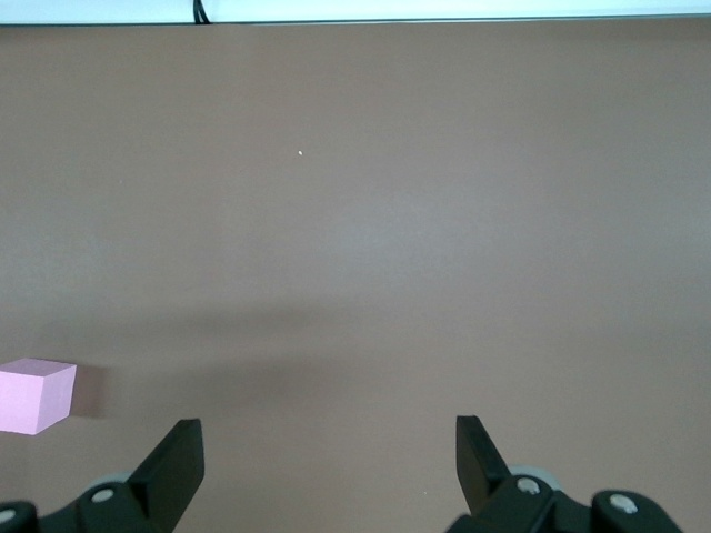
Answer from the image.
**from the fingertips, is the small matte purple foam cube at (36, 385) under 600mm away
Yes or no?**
Yes

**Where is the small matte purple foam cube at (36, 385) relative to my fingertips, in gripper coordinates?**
Left: 331mm / down: 99mm / forward: 285mm

